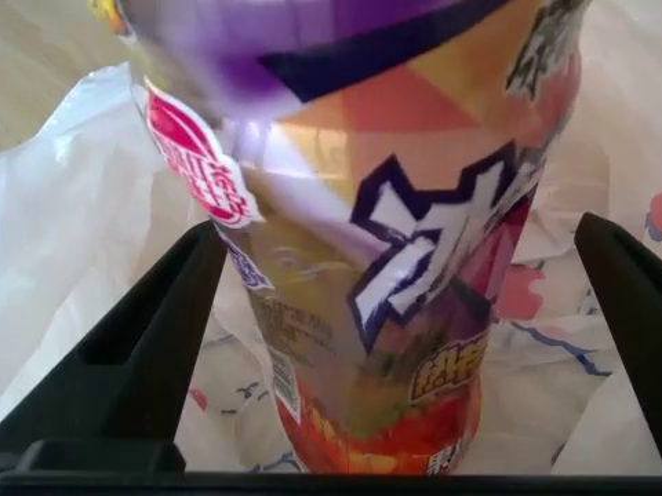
Let me know the depth of the spot at pixel (167,276). Measure in centimetres. Round it. 10 cm
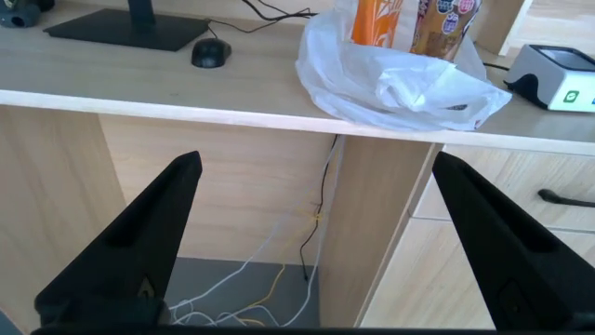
Let me know the depth of the spot at pixel (585,215). Measure in centimetres. Round it. 47 cm
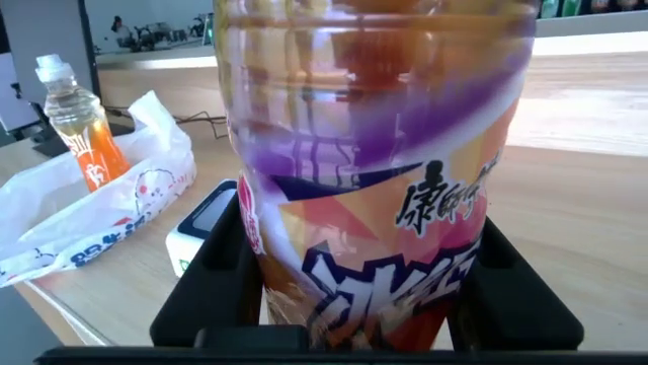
Let me know the depth of the shopping bag seen at (91,212). Measure in centimetres. Round it. 40 cm
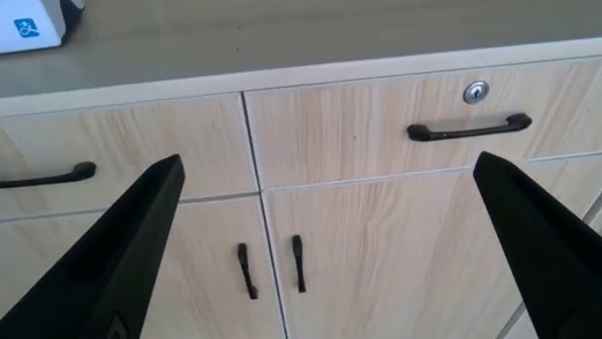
Let me know the depth of the scanner seen at (9,15). Measure in centimetres. Round it. 35 cm
